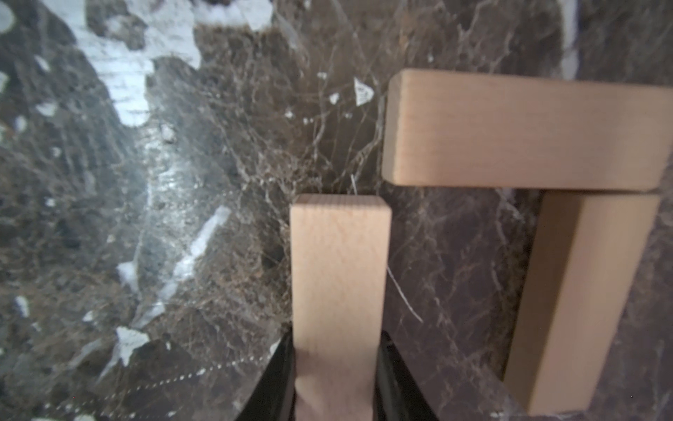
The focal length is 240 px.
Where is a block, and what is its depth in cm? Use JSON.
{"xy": [592, 233], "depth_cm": 8.1}
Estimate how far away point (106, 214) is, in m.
0.078
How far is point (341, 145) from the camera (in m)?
0.079
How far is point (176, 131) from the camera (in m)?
0.073
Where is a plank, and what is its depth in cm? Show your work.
Position in the image: (333, 376)
Endpoints: (292, 307), (382, 307)
Apparent size = 382 − 292 = 90 px
Real size ≈ 2.9 cm
Distance from the camera = focal length × real size ÷ apparent size = 240 × 2.9 ÷ 90 = 7.7 cm
